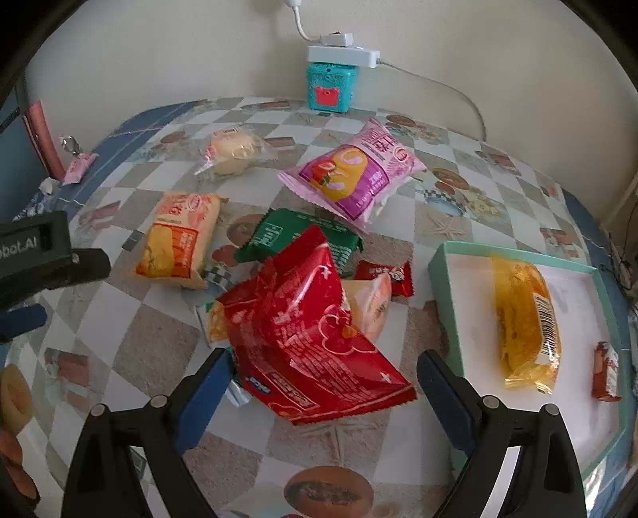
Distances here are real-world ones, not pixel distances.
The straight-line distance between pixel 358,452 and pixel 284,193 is 22 cm.
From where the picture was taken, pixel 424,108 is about 35 cm away.
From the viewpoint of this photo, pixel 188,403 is 7 cm away.
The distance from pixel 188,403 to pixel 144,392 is 10 cm.
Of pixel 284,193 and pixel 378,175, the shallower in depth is pixel 378,175.
